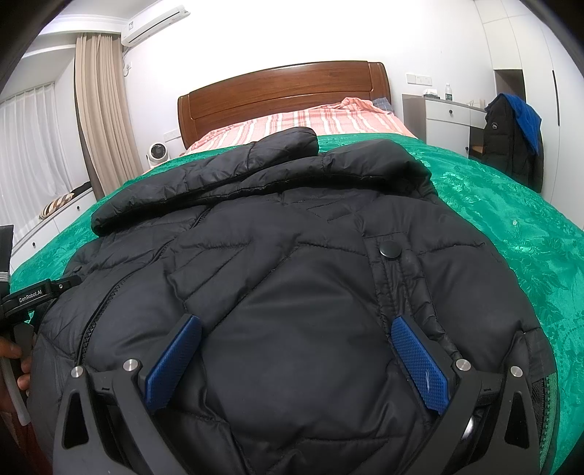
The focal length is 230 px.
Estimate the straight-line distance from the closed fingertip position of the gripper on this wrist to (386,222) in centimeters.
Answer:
9.0

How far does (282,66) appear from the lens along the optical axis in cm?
139.1

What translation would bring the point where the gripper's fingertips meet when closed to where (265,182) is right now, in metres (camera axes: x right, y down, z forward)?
(-0.034, -0.112, 0.111)

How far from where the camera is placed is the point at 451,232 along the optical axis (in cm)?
13.0

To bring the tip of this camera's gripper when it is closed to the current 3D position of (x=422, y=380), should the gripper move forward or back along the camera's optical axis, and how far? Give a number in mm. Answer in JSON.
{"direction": "back", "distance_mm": 63}

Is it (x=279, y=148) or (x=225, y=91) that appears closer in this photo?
(x=279, y=148)

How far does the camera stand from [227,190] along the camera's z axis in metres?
0.253

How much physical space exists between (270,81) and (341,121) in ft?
2.464

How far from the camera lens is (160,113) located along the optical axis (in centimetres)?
167.1

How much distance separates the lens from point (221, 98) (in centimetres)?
155.1

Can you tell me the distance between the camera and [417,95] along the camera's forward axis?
1445mm

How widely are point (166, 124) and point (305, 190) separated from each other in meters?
2.360

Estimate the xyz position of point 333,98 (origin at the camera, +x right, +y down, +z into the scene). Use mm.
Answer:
(306, -1219, 1475)

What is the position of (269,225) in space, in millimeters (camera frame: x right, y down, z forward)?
(-18, -18, 158)

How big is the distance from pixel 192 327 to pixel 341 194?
177 millimetres

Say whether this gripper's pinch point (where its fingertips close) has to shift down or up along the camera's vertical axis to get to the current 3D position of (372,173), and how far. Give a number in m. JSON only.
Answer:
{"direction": "up", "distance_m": 0.118}

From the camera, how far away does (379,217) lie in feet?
0.523

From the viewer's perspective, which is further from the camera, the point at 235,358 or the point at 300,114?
the point at 300,114

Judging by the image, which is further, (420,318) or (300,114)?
(300,114)

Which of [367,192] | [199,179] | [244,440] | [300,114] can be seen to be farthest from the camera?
[300,114]

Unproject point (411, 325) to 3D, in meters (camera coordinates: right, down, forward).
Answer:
(0.052, 0.034, 0.087)

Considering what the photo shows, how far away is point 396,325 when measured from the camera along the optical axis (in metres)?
0.096

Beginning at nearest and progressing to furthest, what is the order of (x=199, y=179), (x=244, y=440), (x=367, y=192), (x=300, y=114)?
(x=244, y=440) → (x=367, y=192) → (x=199, y=179) → (x=300, y=114)

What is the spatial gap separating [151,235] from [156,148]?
2.253 m

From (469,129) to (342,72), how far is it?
111.5 cm

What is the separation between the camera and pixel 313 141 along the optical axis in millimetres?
275

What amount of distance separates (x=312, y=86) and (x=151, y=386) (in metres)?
1.971
